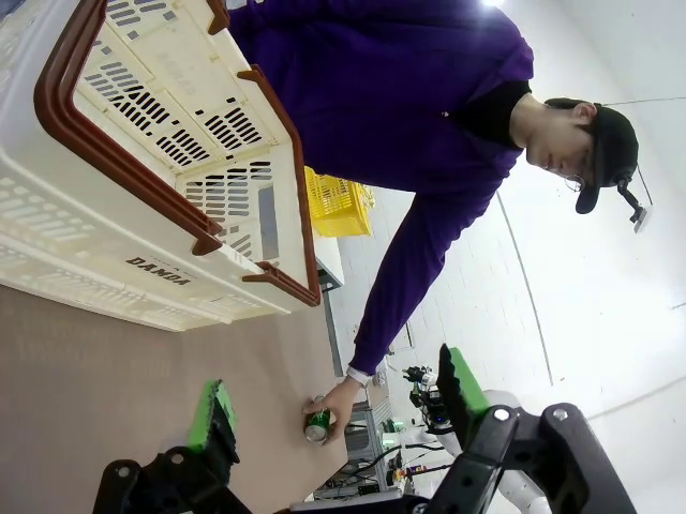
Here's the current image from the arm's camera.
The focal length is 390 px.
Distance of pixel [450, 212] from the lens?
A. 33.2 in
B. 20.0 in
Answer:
A
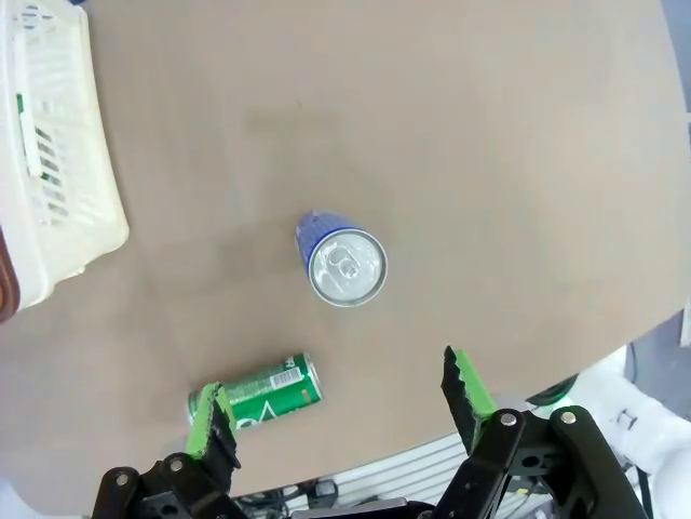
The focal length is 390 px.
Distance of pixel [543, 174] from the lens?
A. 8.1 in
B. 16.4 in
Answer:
B
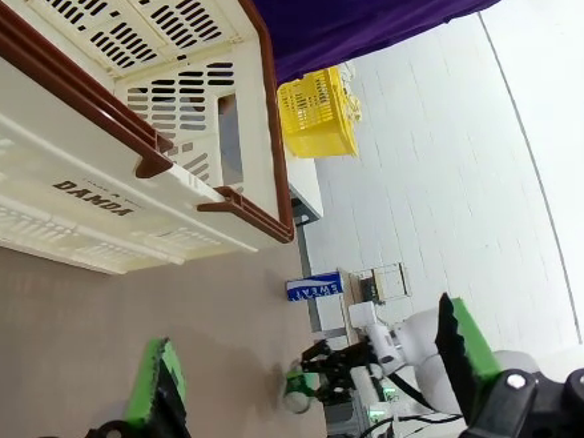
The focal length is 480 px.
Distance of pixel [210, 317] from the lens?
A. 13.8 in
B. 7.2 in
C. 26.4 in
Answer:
C
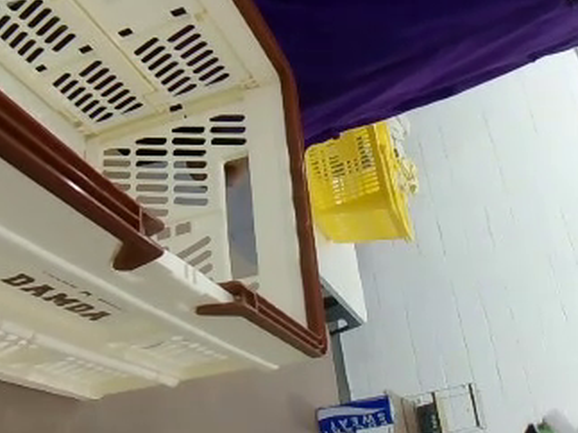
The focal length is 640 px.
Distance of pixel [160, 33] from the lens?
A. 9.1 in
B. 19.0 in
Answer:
B
